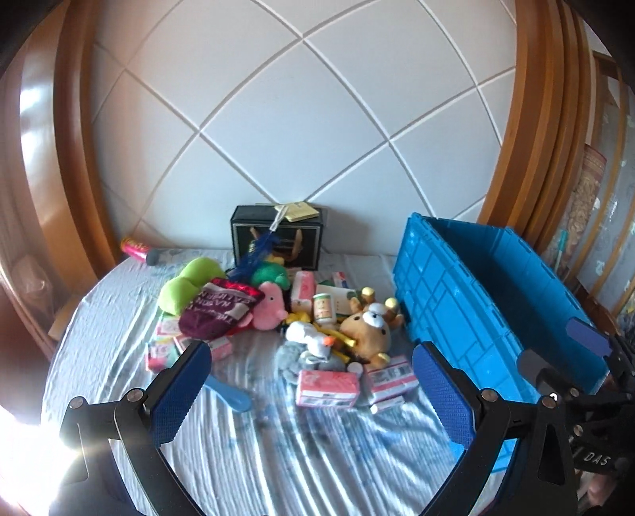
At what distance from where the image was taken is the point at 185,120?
607mm

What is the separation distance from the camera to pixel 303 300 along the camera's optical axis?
61.3cm

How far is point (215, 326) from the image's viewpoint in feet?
1.61

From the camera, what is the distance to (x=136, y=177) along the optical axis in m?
0.69

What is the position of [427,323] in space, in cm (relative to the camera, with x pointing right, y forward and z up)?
(25.4, 49.2, -13.4)

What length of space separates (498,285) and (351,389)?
0.62 m

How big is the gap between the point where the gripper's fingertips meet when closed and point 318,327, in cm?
44.7

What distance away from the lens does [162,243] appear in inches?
34.35

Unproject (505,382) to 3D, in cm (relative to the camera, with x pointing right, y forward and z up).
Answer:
(28.8, 24.8, -17.8)

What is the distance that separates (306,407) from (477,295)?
0.41 m

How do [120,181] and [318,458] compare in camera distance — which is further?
[120,181]

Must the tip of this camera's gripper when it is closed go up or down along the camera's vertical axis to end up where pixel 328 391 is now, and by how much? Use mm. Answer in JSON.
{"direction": "down", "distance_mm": 205}

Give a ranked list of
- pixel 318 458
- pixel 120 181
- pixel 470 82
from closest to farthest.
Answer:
pixel 318 458 < pixel 470 82 < pixel 120 181

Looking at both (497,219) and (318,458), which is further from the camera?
(497,219)

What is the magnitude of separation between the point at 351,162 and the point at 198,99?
21.46 inches

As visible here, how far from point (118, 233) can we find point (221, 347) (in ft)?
2.58

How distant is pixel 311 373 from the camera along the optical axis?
0.44 meters

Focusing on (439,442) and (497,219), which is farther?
(497,219)

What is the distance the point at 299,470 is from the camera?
346mm

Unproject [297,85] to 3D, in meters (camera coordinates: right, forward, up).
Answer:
(-0.048, 0.582, 0.527)

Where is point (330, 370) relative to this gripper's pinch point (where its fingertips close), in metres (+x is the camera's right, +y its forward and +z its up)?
(0.034, 0.336, -0.186)

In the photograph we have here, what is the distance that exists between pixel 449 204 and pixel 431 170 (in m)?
0.17

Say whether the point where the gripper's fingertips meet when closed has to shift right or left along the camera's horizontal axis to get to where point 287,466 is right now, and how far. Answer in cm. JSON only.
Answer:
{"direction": "left", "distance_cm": 5.2}

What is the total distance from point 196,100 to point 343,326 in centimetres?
78.7

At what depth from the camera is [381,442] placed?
389 millimetres

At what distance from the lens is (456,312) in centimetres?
39.8

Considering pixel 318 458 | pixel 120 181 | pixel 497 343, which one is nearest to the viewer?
pixel 497 343
